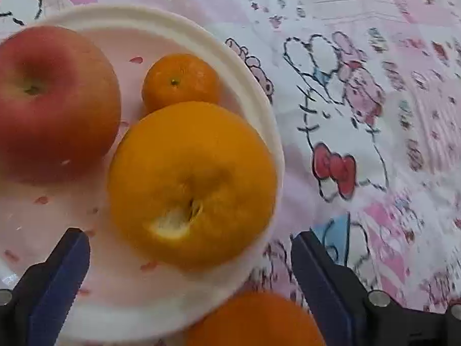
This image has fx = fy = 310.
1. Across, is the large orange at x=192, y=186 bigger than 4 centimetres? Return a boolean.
true
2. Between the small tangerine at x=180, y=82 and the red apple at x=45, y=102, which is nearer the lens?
the red apple
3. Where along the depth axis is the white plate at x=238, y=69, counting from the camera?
19.3 centimetres
